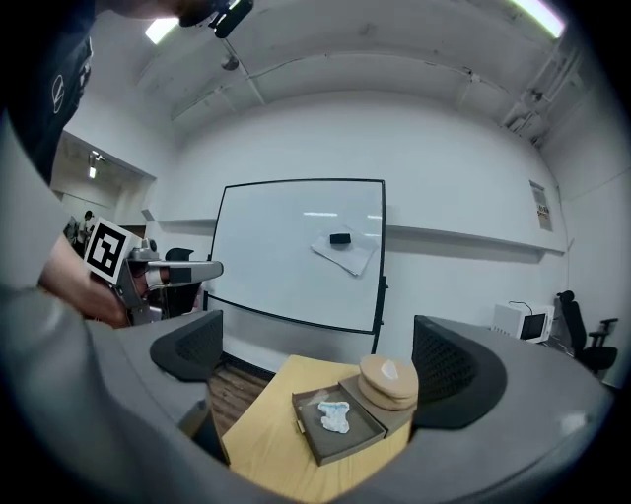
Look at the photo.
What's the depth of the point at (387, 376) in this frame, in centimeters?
Maybe 36 centimeters.

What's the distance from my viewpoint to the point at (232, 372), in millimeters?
It's roughly 1110 millimeters from the lens.

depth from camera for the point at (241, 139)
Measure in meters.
Somewhere near 1.41 meters.

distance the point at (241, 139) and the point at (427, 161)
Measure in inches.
Roughly 76 inches.

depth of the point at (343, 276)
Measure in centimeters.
81 centimeters from the camera.

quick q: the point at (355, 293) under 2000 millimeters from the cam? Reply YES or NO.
YES

